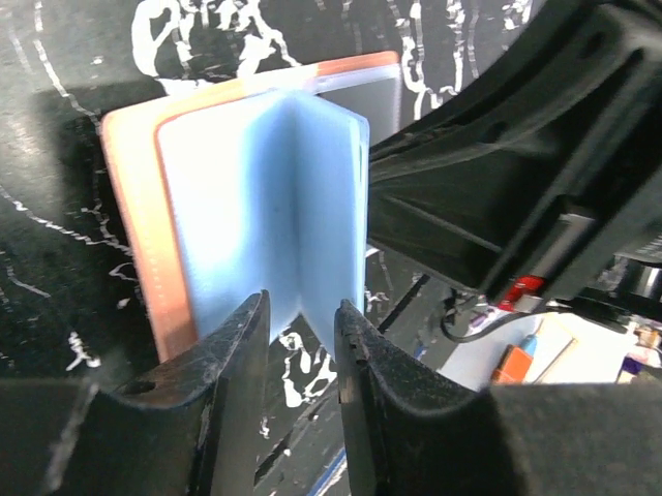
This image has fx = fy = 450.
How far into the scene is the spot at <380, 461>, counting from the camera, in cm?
6.5 cm from the camera.
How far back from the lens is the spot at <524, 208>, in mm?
Maybe 154 mm.
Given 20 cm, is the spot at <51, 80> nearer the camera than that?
Yep.
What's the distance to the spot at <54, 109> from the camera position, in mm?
That's 109 mm.
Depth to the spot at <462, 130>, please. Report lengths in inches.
6.0 in from the camera.
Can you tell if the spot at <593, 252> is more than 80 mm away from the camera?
Yep.
